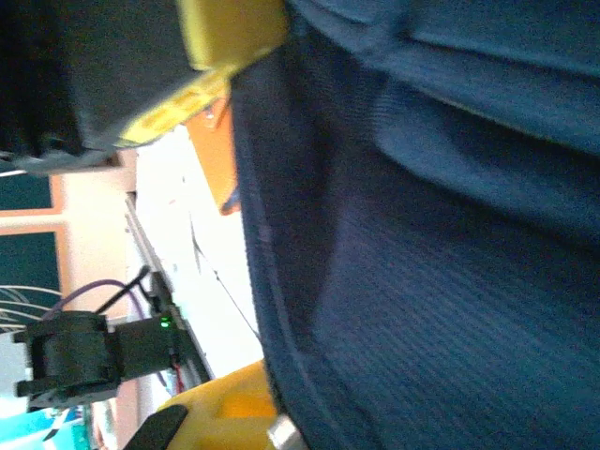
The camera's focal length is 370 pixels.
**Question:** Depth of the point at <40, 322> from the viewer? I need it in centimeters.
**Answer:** 35.7 cm

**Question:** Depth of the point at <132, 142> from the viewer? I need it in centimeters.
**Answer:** 11.6 cm

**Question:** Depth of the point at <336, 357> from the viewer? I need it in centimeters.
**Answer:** 6.8 cm

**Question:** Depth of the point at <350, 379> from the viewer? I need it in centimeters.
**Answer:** 7.0 cm

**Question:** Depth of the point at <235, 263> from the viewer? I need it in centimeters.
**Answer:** 28.7 cm

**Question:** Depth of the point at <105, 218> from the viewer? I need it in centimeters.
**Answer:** 64.8 cm

